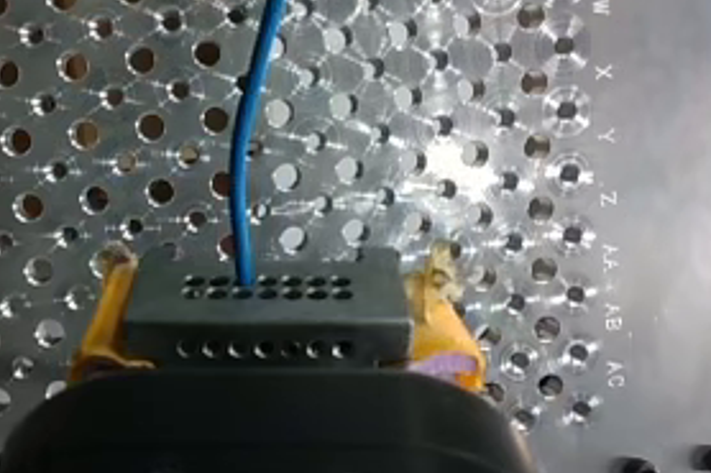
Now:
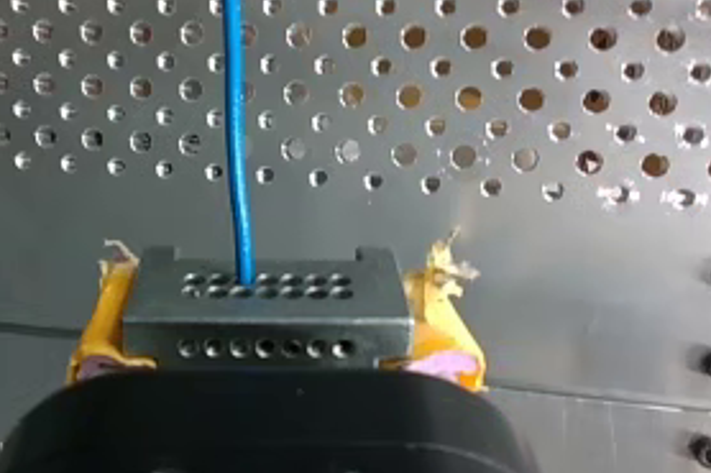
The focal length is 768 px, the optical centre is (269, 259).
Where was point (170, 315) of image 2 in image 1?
moved
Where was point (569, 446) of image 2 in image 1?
out of view
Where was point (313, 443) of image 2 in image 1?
on the gripper
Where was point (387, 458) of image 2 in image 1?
on the gripper
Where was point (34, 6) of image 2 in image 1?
out of view
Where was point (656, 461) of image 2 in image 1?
out of view
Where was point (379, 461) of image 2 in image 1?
on the gripper
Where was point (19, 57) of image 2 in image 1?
out of view
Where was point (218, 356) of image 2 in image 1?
moved
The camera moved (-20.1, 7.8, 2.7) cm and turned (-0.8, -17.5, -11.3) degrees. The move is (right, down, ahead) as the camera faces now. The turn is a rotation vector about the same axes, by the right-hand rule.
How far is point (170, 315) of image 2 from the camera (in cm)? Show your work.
In image 1: it moved, so can't triangulate
Depth by eye ≈ 10.9 cm
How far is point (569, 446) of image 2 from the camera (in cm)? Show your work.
In image 1: out of view, so can't triangulate
Depth by eye ≈ 27.3 cm
